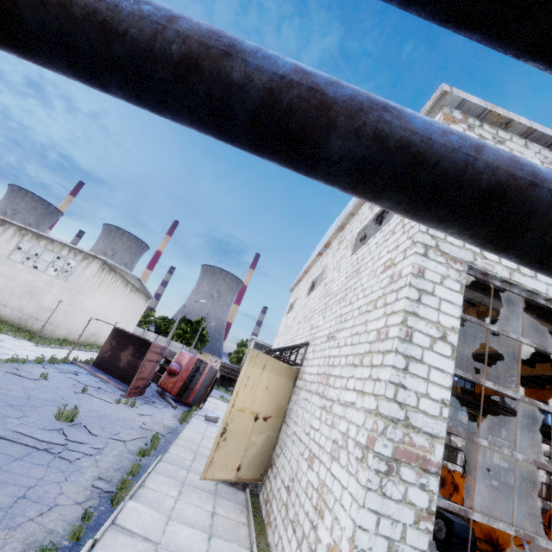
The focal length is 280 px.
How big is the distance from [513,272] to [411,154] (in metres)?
5.74

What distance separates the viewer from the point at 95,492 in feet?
20.2

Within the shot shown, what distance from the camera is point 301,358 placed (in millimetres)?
11148

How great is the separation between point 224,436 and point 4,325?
71.2 feet

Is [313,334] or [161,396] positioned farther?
[161,396]

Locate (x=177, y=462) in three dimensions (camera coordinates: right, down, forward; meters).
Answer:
(-3.36, 6.35, 9.38)

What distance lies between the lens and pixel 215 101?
5.23 feet

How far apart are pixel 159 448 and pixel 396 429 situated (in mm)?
9211

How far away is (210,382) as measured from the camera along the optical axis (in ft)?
65.6

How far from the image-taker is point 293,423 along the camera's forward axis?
8.69 metres

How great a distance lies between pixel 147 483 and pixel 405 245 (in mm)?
8901

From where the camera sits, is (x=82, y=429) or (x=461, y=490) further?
(x=461, y=490)

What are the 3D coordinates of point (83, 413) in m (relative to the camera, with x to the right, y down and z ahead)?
(-7.30, 5.21, 10.45)

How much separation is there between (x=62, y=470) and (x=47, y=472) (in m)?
0.35

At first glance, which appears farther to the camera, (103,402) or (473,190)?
(103,402)

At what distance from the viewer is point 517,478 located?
72.4ft

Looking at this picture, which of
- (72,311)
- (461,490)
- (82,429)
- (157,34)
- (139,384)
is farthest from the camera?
(72,311)

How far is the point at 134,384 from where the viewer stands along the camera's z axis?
1506 centimetres

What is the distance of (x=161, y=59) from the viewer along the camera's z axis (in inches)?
60.4

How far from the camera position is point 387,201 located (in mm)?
1771

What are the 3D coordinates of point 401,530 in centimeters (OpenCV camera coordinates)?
(178, 362, 392)

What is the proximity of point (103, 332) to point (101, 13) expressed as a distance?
35.6 metres

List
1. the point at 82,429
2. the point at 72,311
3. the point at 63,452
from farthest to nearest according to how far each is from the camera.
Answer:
1. the point at 72,311
2. the point at 82,429
3. the point at 63,452
